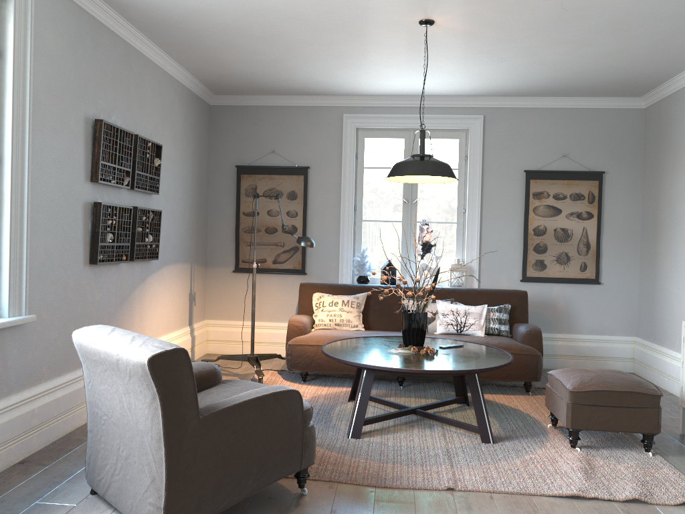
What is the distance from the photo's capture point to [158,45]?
4.69m

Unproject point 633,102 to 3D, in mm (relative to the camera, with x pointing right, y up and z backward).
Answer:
(2897, 1505, -5913)

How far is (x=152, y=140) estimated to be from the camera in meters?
4.69

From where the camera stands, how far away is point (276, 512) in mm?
2657

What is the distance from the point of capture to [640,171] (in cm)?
596

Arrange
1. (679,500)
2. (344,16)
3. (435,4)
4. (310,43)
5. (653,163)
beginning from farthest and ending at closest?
(653,163) → (310,43) → (344,16) → (435,4) → (679,500)

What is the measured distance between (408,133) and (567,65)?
69.6 inches

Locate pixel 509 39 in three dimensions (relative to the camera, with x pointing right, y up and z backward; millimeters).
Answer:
(1219, 1563, -4334)

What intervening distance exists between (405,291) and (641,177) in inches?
106

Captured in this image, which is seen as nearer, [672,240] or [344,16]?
[344,16]

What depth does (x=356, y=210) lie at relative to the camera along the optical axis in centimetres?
627

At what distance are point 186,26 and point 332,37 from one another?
1055 mm

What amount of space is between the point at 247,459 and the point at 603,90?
16.0ft

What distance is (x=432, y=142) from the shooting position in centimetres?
618

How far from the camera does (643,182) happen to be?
593 centimetres

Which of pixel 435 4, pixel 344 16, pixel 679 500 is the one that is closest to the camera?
pixel 679 500

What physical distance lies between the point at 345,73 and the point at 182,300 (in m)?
2.61

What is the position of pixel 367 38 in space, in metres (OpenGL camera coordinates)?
(0.19, 1.59, -4.41)

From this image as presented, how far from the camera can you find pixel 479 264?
611cm

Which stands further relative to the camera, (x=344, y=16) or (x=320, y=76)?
(x=320, y=76)

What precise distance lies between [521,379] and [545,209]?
6.53ft

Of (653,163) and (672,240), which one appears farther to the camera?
(653,163)

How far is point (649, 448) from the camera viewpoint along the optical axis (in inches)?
138
